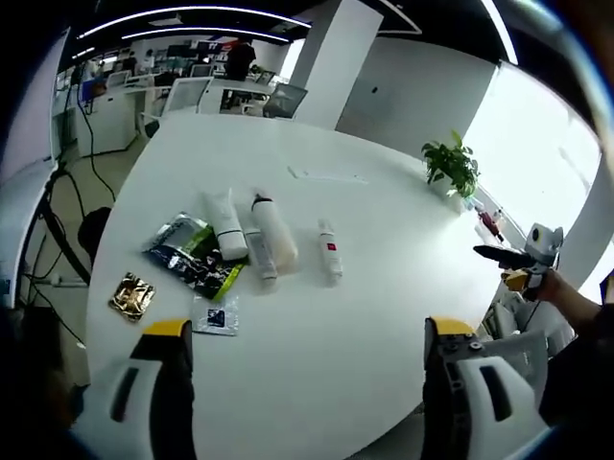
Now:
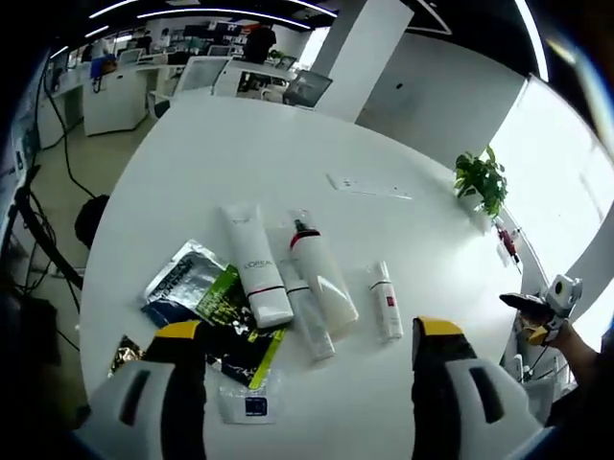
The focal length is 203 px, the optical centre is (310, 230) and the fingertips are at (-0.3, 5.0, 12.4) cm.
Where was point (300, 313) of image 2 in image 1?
[253, 248]
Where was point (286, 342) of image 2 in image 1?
[244, 272]
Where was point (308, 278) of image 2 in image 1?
[260, 227]
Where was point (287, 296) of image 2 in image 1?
[244, 237]
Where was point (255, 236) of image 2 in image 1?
[224, 203]
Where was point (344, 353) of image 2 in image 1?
[291, 283]
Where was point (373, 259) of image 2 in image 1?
[319, 218]
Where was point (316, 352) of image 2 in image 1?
[262, 273]
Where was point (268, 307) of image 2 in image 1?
[229, 243]
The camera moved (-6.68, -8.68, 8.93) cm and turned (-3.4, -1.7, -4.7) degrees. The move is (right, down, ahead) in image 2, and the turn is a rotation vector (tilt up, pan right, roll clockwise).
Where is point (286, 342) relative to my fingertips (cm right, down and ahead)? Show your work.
In image 1: (244, 272)
Lens distortion: too large to triangulate
Estimated depth ~ 19.9 cm
Right of the camera ~ -2.7 cm
Down from the camera ~ 12.5 cm
Offset = (right, down, depth) - fingertips = (-2.7, 12.5, 19.9) - (-0.3, 5.0, 12.4) = (-2.4, 7.5, 7.5) cm
Would closing now pinch that exact spot? no
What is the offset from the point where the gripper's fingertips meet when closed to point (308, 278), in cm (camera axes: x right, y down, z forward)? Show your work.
In image 1: (260, 227)
Lens distortion: small
Corrected for the turn = (260, 227) rotated by (3.4, 1.7, 4.7) degrees = (267, 211)
Parallax in y = 211 - 278 = -67 px
Pixels from centre = 211 - 230 = -19 px
Depth = (focal length * move down - pixels from centre * move ahead) / parallax = (203 * (-8.68) - (-19) * 8.93) / (-67) = (-1762.04 - (-169.67)) / (-67) = -1592.37 / (-67) = 23.8 cm
Right of the camera = (x - centre x) * depth / focal length = (308 - 310) * 23.8 / 203 = -0.2 cm
Down from the camera = (y - centre y) * depth / focal length = (278 - 230) * 23.8 / 203 = 5.6 cm
Offset = (right, down, depth) - fingertips = (-0.2, 5.6, 23.8) - (-0.3, 5.0, 12.4) = (0.1, 0.6, 11.4) cm
Would closing now pinch that exact spot? no
